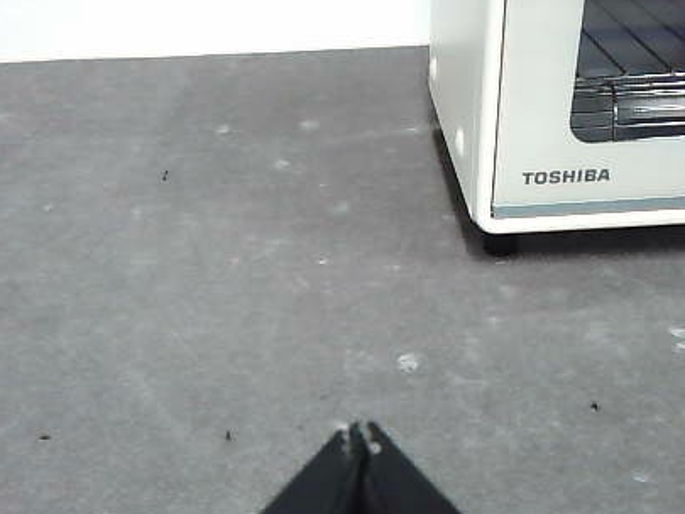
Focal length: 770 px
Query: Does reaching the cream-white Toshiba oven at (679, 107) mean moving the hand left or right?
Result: Right.
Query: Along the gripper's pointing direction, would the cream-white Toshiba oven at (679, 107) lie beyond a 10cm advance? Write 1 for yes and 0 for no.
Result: 1
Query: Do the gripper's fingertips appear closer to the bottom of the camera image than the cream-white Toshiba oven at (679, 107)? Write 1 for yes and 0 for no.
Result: 1.
